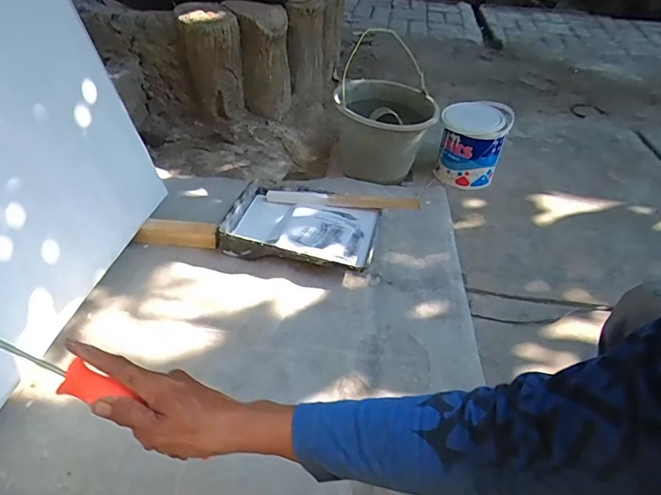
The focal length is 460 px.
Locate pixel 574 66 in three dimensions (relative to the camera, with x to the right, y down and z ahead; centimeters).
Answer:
(126.7, -93.7, 240.9)

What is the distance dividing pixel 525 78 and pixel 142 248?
6.577 feet

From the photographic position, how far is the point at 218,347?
88.3 centimetres

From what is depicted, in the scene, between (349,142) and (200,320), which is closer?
(200,320)

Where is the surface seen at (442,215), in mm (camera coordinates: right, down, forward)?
(300, -87, 1241)

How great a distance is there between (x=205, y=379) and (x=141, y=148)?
1.898 feet

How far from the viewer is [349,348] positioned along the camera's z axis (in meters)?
0.900

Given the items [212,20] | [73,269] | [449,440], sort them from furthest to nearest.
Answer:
[212,20], [73,269], [449,440]

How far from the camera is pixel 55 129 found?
0.871 meters

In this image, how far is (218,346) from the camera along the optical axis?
2.903 ft

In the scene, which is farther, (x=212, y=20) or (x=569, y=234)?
(x=212, y=20)

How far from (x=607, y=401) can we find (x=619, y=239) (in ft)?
3.577

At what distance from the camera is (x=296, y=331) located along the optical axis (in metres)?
0.922

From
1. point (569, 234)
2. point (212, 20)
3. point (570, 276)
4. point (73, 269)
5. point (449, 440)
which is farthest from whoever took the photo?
point (212, 20)

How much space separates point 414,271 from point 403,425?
707mm

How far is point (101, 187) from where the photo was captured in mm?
979

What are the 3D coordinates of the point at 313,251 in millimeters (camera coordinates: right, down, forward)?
(-38, 9, 1048)

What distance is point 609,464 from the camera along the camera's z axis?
31.0 centimetres

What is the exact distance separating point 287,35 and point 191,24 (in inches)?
12.93

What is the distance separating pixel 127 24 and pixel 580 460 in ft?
5.196

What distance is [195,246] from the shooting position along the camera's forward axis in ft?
3.547

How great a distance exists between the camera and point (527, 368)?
89.4 cm
